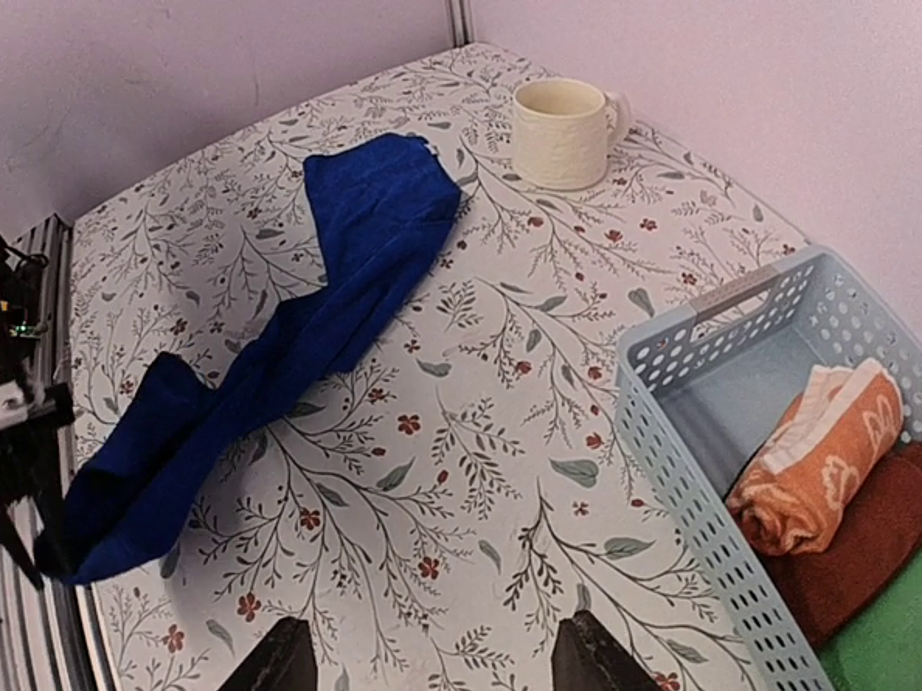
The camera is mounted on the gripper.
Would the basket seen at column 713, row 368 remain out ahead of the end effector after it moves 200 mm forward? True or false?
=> true
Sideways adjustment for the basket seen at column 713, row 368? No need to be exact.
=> I'd say 21 cm to the right.
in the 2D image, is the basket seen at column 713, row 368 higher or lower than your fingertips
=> The basket seen at column 713, row 368 is higher in the 2D image.
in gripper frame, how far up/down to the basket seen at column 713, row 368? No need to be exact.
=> Shift 6 cm down.
